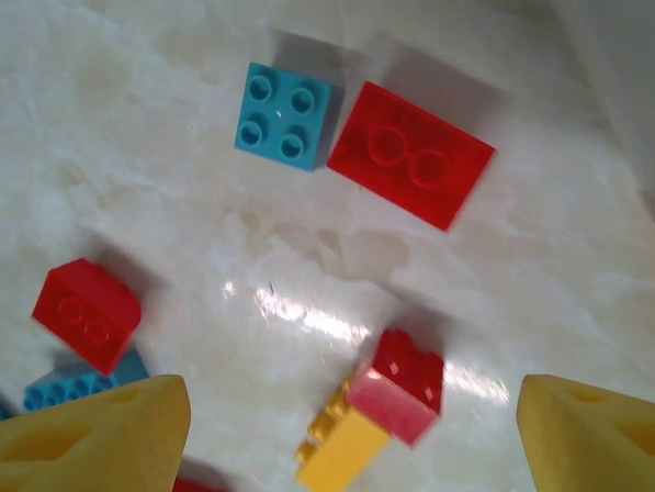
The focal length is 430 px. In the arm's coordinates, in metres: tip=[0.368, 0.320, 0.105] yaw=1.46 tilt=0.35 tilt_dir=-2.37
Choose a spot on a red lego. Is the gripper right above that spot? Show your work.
Red lego: at (398, 151)
Going straight down, the gripper lands at: (411, 270)
Gap right in the picture: about -0.002 m
Gap up in the picture: about 0.049 m
Picture right, in the arm's axes = (cos(yaw), sin(yaw)) = (cos(1.46), sin(1.46)) = (0.111, 0.994)
Picture up, in the arm's axes = (-sin(yaw), cos(yaw)) = (-0.994, 0.111)
Move = gap right * picture right + gap up * picture up = -0.002 * (0.111, 0.994) + 0.049 * (-0.994, 0.111) = (-0.049, 0.003) m
New position = tip + move = (0.368, 0.320) + (-0.049, 0.003) = (0.319, 0.323) m
Length of the move = sqrt((-0.049)^2 + 0.003^2) = 0.049 m
Lined up (within 0.02 m)? 0.049 >= 0.02, so no
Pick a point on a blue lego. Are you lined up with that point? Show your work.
Blue lego: at (283, 104)
Going straight down, the gripper lands at: (411, 270)
Gap right in the picture: about -0.043 m
Gap up in the picture: about 0.065 m
Picture right, in the arm's axes = (cos(yaw), sin(yaw)) = (cos(1.46), sin(1.46)) = (0.111, 0.994)
Picture up, in the arm's axes = (-sin(yaw), cos(yaw)) = (-0.994, 0.111)
Move = gap right * picture right + gap up * picture up = -0.043 * (0.111, 0.994) + 0.065 * (-0.994, 0.111) = (-0.069, -0.036) m
New position = tip + move = (0.368, 0.320) + (-0.069, -0.036) = (0.299, 0.284) m
Length of the move = sqrt((-0.069)^2 + (-0.036)^2) = 0.078 m
Lined up (within 0.02 m)? 0.078 >= 0.02, so no
